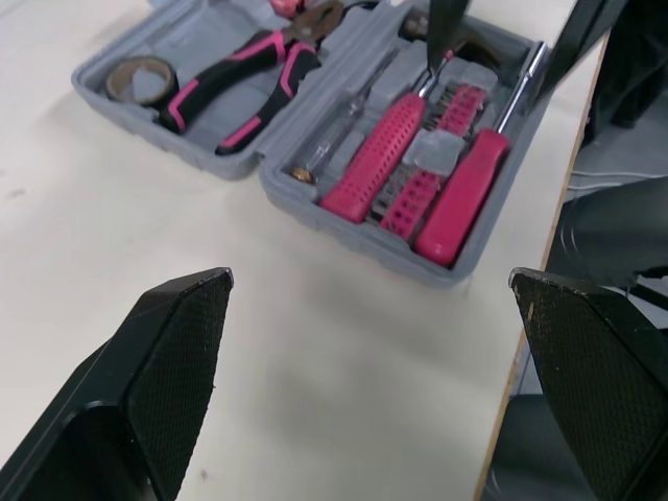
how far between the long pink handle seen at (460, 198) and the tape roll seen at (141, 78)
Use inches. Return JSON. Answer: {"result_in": 8.0}
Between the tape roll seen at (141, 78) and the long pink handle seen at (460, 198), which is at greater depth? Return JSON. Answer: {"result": "tape roll"}
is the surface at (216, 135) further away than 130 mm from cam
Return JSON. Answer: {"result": true}
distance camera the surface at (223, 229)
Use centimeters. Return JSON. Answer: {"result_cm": 21.5}
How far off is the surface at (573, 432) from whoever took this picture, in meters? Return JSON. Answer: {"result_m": 0.076}
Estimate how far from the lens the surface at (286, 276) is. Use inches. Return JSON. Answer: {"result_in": 8.1}
